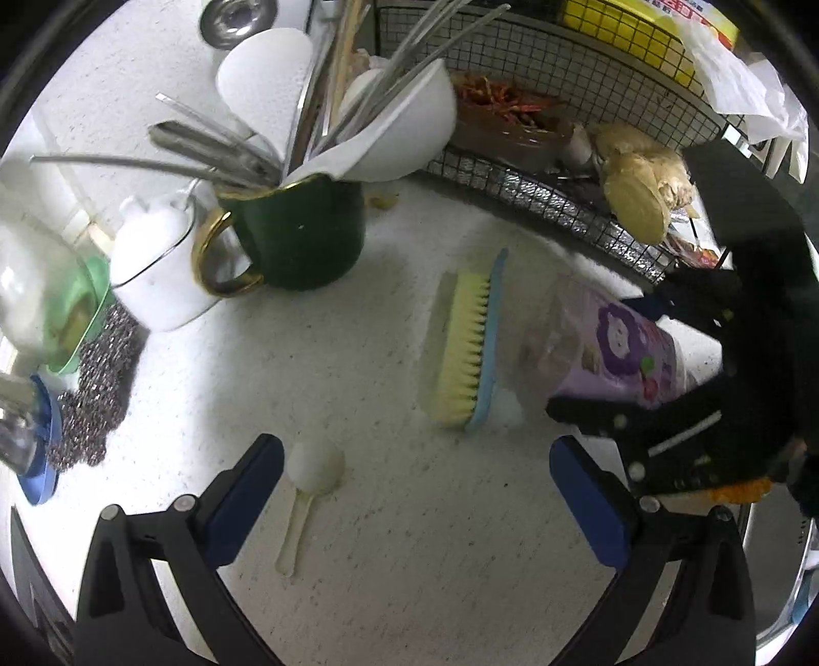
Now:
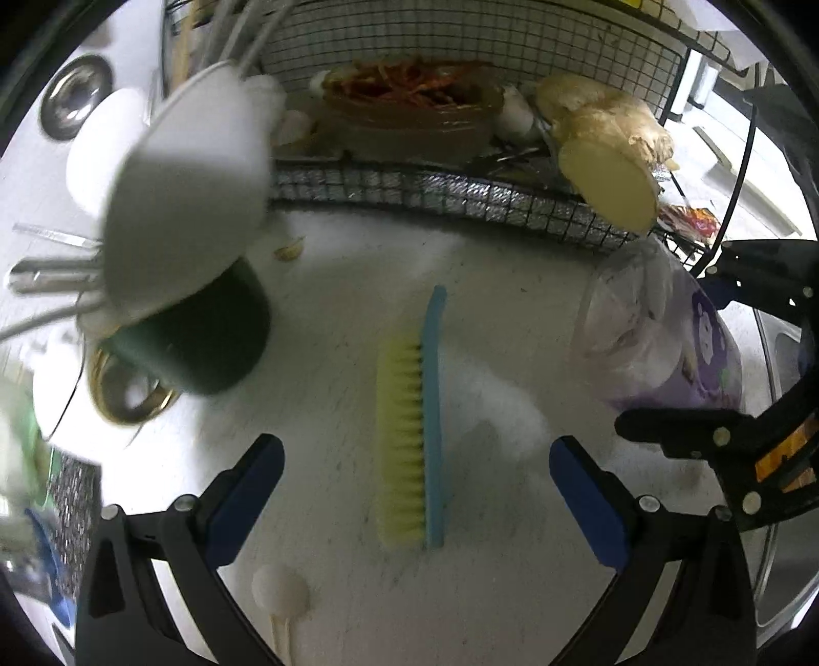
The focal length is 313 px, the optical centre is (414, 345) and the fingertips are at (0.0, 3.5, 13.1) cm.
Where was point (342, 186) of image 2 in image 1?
[441, 164]
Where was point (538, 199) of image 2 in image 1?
[584, 211]
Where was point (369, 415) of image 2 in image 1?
[433, 328]
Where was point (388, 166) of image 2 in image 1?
[480, 158]
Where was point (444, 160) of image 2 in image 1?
[522, 166]
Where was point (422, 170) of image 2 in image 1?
[505, 168]
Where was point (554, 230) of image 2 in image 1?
[590, 236]
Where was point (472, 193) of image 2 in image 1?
[537, 195]
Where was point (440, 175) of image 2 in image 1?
[518, 176]
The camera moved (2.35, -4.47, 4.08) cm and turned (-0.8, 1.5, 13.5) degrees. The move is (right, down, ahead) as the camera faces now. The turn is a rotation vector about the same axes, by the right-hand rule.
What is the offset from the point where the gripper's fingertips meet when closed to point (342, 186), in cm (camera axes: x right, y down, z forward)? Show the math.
Match in image 1: (441, 164)
Lens distortion: too large to triangulate
Depth ≈ 15.2 cm
Right of the camera ≈ -4.0 cm
Down from the camera ≈ -8.7 cm
Offset = (right, down, depth) − fingertips = (-4.0, -8.7, 15.2) − (0.0, 3.5, 13.1) = (-4.0, -12.2, 2.1) cm
Between the fingers? no
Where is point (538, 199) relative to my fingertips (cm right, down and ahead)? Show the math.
Match in image 1: (584, 211)
Lens distortion: too large to triangulate
Depth ≈ 14.3 cm
Right of the camera ≈ 6.6 cm
Down from the camera ≈ -7.7 cm
Offset = (right, down, depth) − fingertips = (6.6, -7.7, 14.3) − (0.0, 3.5, 13.1) = (6.6, -11.2, 1.2) cm
Between the fingers? no
